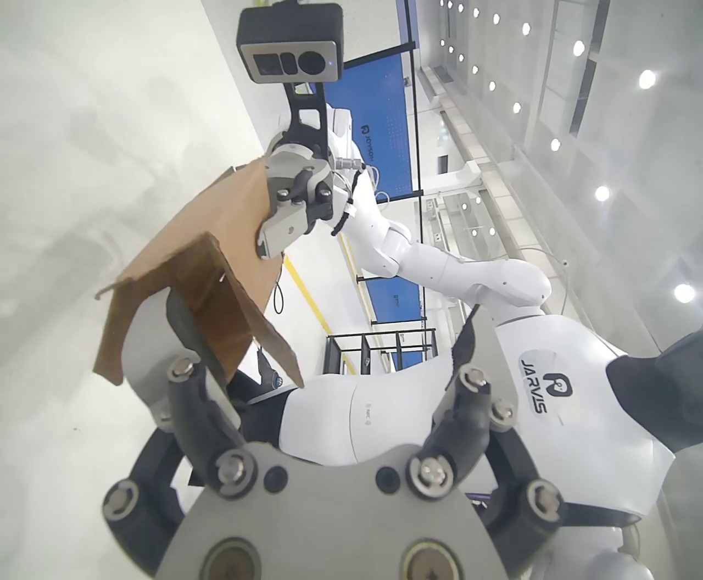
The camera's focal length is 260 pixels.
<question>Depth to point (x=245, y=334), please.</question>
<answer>Looks like 0.16 meters.</answer>
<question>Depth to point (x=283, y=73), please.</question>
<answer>Looks like 0.18 meters.</answer>
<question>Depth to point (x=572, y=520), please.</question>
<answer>Looks like 0.29 meters.</answer>
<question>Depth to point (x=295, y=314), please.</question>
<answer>Looks like 2.11 meters.</answer>
